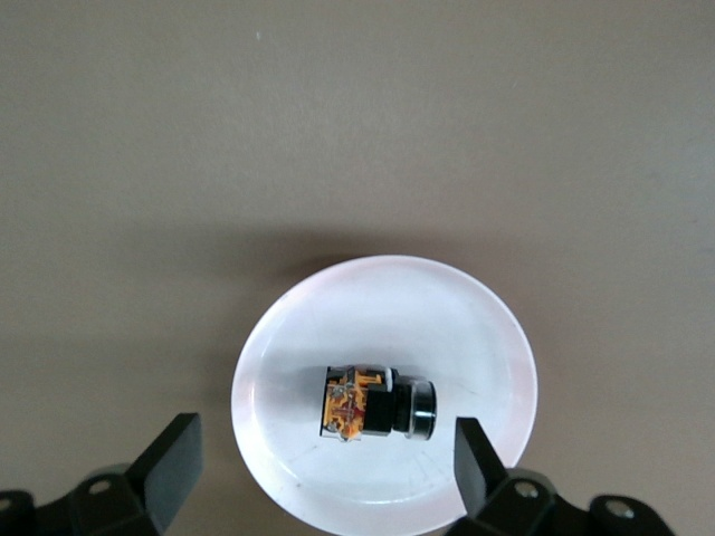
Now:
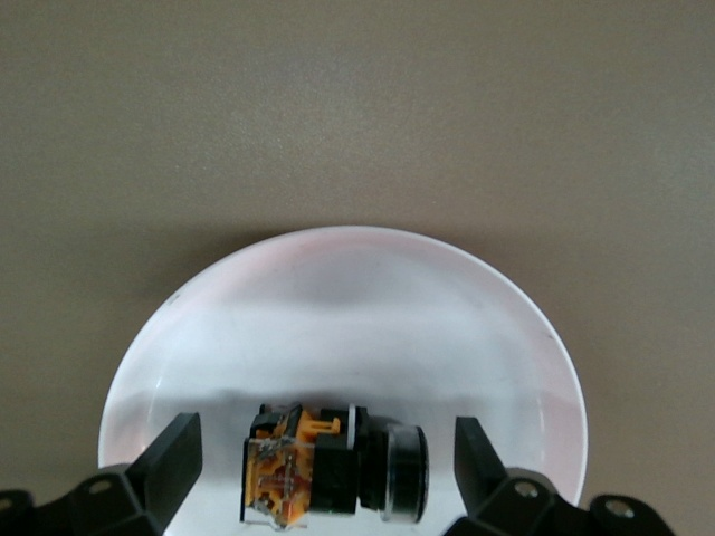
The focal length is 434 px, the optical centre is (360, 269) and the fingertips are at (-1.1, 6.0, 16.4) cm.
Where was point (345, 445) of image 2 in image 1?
[386, 389]
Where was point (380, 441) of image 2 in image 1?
[406, 389]
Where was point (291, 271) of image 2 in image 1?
[351, 280]
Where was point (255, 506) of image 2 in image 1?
[328, 426]
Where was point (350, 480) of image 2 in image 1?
[388, 411]
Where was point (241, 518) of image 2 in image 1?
[320, 433]
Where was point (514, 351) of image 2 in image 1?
[492, 334]
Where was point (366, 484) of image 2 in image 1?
[398, 413]
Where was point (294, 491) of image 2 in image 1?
[353, 418]
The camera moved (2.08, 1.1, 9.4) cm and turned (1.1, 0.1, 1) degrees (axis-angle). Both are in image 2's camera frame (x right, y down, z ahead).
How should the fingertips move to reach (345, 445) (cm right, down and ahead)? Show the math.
Match in image 1: (386, 389)
Lens distortion: small
Corrected for the turn = (386, 389) rotated by (-1.1, -0.1, -1) degrees = (388, 398)
Parallax in y = 398 - 445 = -47 px
Pixels from centre = 398 - 269 = 129 px
Depth = (focal length * move down - pixels from centre * move ahead) / parallax = (434 * 1.1 - 129 * 9.4) / (-47) = (477.4 - 1212.6) / (-47) = -735.2 / (-47) = 15.6 cm
Right of the camera = (x - centre x) * depth / focal length = (345 - 360) * 15.6 / 434 = -0.5 cm
Down from the camera = (y - centre y) * depth / focal length = (445 - 269) * 15.6 / 434 = 6.3 cm
Offset = (right, down, depth) - fingertips = (-0.5, 6.3, 15.6) - (-1.1, 6.0, 16.4) = (0.6, 0.3, -0.8) cm
Would the fingertips close on that exact spot? yes
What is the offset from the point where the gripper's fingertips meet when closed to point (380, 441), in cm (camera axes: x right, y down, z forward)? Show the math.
Match in image 1: (406, 389)
Lens distortion: small
Corrected for the turn = (406, 389) rotated by (-1.1, -0.1, -1) degrees = (408, 397)
Parallax in y = 397 - 441 = -44 px
Pixels from centre = 397 - 269 = 128 px
Depth = (focal length * move down - pixels from centre * move ahead) / parallax = (434 * 1.1 - 128 * 9.4) / (-44) = (477.4 - 1203.2) / (-44) = -725.8 / (-44) = 16.5 cm
Right of the camera = (x - centre x) * depth / focal length = (380 - 360) * 16.5 / 434 = 0.8 cm
Down from the camera = (y - centre y) * depth / focal length = (441 - 269) * 16.5 / 434 = 6.5 cm
Offset = (right, down, depth) - fingertips = (0.8, 6.5, 16.5) - (-1.1, 6.0, 16.4) = (1.9, 0.5, 0.1) cm
Would the fingertips close on that exact spot? yes
